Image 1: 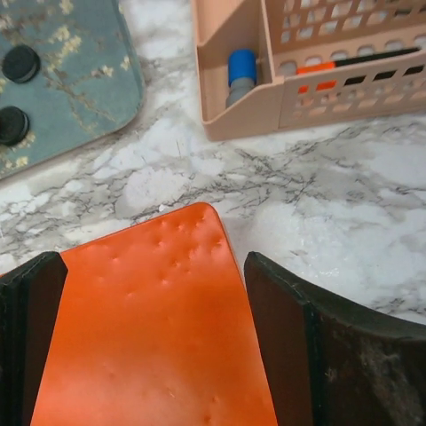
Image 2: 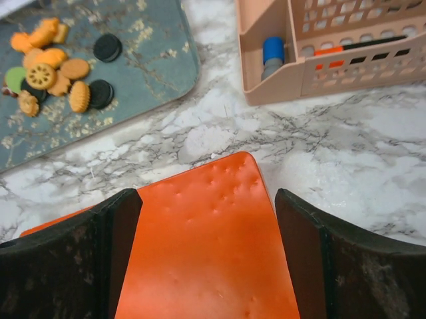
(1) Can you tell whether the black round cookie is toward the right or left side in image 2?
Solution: left
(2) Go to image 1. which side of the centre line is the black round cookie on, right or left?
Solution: left
